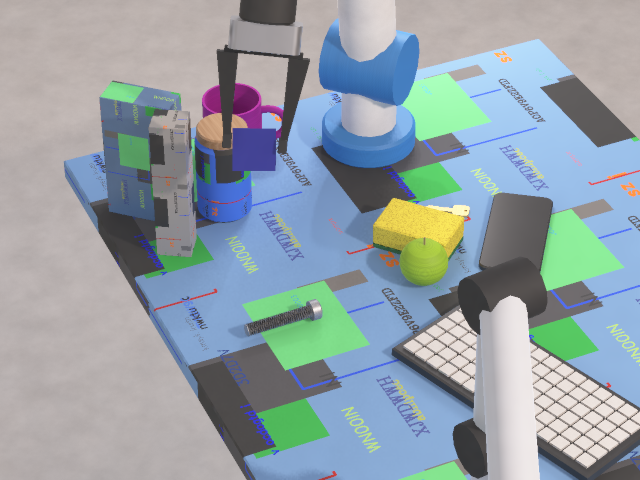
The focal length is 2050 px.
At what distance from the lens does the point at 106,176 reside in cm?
261.0

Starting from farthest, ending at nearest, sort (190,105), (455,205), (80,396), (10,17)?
(10,17)
(190,105)
(80,396)
(455,205)

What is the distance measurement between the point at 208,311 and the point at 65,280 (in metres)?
1.426

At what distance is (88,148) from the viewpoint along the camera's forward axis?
4.209 m

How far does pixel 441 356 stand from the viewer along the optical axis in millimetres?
2395

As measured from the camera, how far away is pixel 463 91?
112.60 inches

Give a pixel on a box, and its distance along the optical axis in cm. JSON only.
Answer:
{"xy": [131, 144], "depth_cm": 256.4}

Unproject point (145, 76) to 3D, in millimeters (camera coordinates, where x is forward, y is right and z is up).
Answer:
(4419, -377, 353)

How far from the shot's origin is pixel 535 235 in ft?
8.490

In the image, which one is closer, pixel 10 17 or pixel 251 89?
pixel 251 89

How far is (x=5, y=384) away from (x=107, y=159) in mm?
1145

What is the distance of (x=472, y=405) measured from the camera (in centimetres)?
234.1

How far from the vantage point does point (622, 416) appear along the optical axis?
2.311 meters

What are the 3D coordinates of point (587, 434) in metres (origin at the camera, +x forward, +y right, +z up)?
(2.288, 0.299, -0.217)

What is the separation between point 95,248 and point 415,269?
155.7cm

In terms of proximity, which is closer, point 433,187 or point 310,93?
point 433,187

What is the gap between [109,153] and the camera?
258.5 centimetres

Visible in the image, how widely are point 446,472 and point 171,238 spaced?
506 millimetres

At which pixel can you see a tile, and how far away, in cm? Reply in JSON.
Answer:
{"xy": [254, 149], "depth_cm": 237.2}
